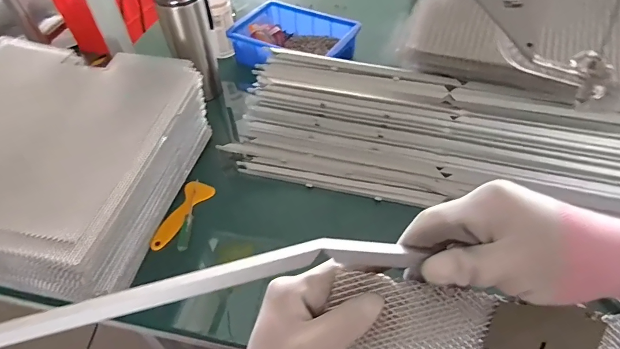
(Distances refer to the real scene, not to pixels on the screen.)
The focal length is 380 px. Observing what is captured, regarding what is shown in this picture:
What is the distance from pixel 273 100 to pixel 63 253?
1.294 feet

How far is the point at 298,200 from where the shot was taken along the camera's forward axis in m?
0.609

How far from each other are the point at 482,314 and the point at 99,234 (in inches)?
15.23

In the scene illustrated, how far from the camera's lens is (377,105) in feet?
2.105

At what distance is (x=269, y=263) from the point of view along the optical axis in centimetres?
25.0

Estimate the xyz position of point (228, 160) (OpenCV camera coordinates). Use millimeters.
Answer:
(-136, -24, 643)

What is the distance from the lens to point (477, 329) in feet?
0.917

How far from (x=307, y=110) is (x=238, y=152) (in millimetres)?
138

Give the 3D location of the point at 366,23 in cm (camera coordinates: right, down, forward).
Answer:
(17.2, -45.6, 116.0)

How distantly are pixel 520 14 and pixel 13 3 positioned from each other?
2.325 metres

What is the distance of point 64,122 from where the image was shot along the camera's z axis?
590 mm

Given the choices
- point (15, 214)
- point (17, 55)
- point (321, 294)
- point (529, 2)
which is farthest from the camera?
point (17, 55)

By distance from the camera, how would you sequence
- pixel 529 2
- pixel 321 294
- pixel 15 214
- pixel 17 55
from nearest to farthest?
pixel 321 294 → pixel 529 2 → pixel 15 214 → pixel 17 55

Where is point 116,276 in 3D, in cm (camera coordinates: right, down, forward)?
(-23.7, 12.4, 46.7)

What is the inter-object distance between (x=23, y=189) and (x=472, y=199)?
0.580m

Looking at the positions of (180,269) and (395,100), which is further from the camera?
(395,100)

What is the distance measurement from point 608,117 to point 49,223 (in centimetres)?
83.8

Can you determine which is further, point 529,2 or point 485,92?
point 485,92

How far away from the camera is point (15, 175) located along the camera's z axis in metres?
0.529

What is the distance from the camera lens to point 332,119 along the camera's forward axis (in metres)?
0.647

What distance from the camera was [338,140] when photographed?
0.644m

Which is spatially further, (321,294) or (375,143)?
(375,143)

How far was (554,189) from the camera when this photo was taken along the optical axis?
1.886ft
